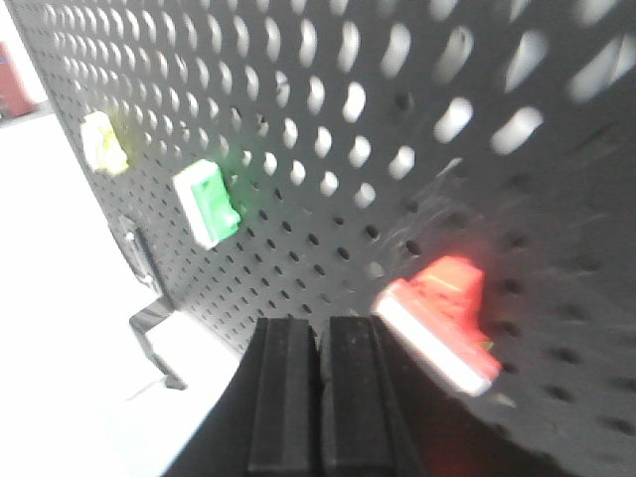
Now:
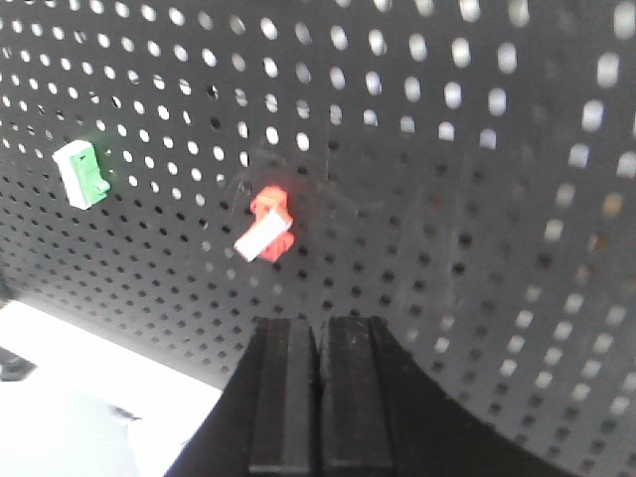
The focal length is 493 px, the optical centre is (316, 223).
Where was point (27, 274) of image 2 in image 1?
[183, 291]
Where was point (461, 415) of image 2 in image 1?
on the gripper
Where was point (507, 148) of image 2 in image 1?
out of view
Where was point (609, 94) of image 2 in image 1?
out of view
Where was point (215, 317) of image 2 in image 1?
hidden
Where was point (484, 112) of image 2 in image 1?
out of view
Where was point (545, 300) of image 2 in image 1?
out of view
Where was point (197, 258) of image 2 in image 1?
hidden
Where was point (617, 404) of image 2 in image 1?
out of view
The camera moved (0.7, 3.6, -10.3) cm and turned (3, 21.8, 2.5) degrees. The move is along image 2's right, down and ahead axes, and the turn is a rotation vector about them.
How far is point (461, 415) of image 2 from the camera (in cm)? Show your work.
Same point in image 1: it moves with the camera, so can't triangulate
Depth ~ 7.6 cm
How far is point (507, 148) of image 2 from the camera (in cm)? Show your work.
Same point in image 1: out of view, so can't triangulate
Depth ~ 19.4 cm
